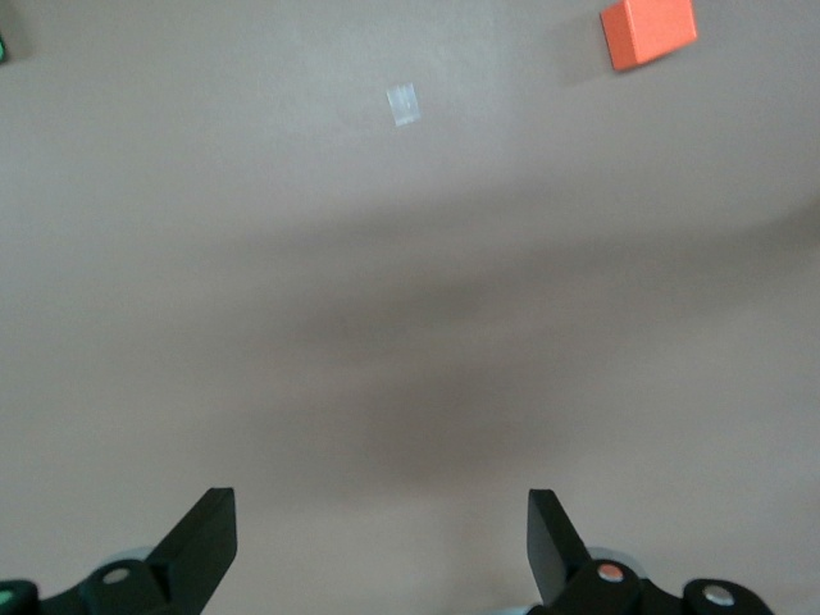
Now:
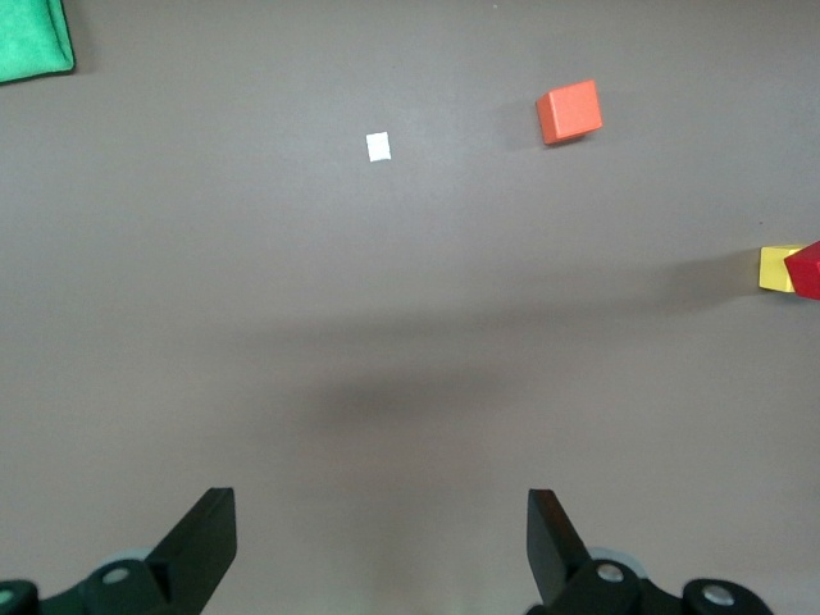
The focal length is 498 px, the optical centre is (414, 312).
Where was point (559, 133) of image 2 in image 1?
[639, 54]
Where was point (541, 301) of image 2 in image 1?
[618, 267]
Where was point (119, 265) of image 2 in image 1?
[119, 290]
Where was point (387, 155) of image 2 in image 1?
[416, 113]
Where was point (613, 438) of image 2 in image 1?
[707, 408]
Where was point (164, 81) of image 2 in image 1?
[123, 56]
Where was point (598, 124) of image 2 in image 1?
[692, 35]
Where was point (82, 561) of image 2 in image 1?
hidden
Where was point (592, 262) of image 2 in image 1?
[679, 211]
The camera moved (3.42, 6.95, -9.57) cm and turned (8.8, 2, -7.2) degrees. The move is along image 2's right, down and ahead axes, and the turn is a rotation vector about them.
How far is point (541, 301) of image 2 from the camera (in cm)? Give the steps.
In image 1: (618, 267)
Lens distortion: small
Corrected for the turn = (618, 267) rotated by (-8.8, -2, 7.2) degrees = (598, 368)
Shift in y = 368 − 301 = 67 px
Pixels from centre = 368 − 312 = 56 px
Depth = (focal length × move down − pixels from centre × move ahead) / shift = (498 × 6.95 − 56 × (-9.57)) / 67 = (3461.1 − (-535.92)) / 67 = 3997.02 / 67 = 59.7 cm
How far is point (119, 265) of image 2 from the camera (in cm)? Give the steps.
In image 1: (119, 290)
Lens distortion: small
Corrected for the turn = (119, 290) rotated by (-8.8, -2, 7.2) degrees = (96, 328)
Shift in y = 328 − 265 = 63 px
Pixels from centre = 328 − 312 = 16 px
Depth = (focal length × move down − pixels from centre × move ahead) / shift = (498 × 6.95 − 16 × (-9.57)) / 63 = (3461.1 − (-153.12)) / 63 = 3614.22 / 63 = 57.4 cm
